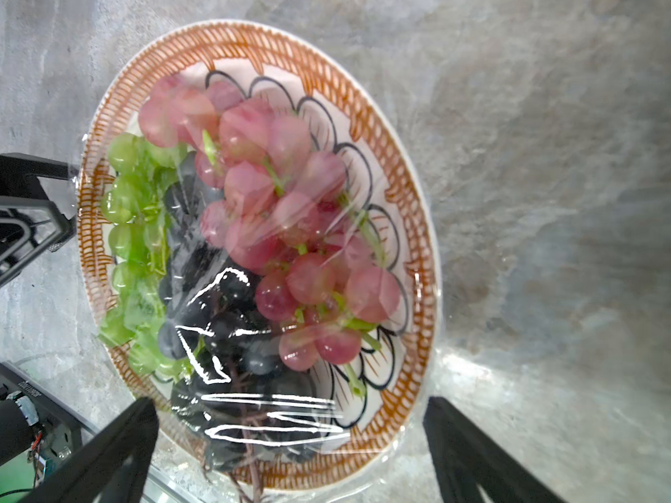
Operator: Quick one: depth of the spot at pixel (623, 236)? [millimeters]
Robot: 114
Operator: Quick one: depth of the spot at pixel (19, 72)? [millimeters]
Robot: 209
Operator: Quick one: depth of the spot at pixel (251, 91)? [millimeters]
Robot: 112
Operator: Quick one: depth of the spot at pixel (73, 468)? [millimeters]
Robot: 53
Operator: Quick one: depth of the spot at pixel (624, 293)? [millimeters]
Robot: 116
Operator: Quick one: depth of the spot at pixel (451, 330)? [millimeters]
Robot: 136
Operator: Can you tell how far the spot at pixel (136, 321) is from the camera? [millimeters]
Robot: 133
